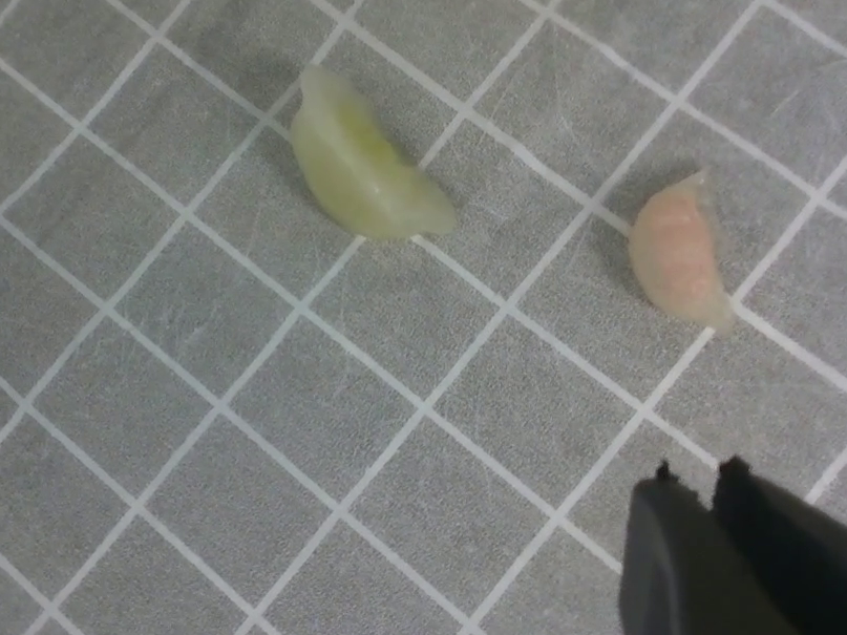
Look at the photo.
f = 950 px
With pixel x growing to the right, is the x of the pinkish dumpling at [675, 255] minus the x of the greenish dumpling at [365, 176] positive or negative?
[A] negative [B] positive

B

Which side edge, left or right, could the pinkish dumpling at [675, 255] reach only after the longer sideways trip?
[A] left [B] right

A

